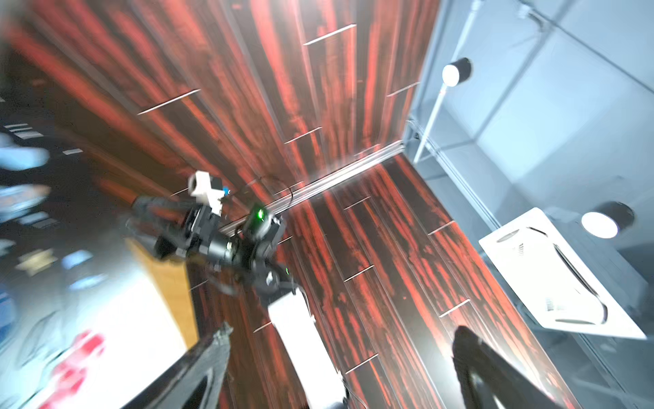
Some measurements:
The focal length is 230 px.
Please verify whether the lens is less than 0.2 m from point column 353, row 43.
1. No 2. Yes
1
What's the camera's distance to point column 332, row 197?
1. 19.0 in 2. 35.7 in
2
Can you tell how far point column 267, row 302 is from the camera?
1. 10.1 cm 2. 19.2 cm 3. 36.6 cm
3
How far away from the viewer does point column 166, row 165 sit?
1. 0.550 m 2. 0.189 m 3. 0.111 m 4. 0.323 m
1
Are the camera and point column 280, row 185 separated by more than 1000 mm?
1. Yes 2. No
2
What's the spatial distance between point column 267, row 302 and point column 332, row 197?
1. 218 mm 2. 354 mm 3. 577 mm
3
